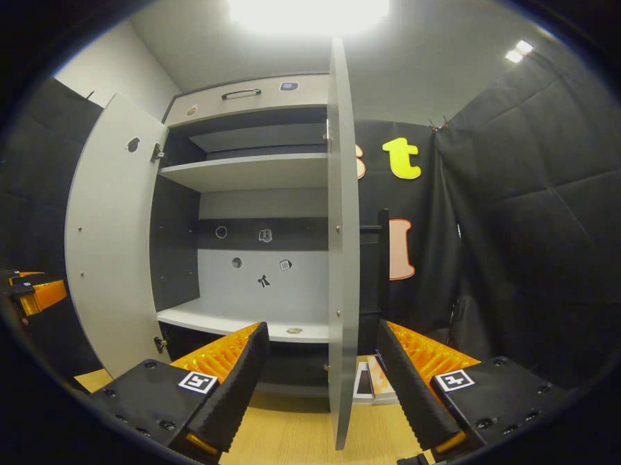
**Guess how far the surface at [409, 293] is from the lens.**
46.4cm

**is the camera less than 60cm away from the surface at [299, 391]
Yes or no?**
yes

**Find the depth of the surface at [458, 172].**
40.5cm

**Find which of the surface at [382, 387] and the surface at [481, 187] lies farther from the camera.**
the surface at [481, 187]

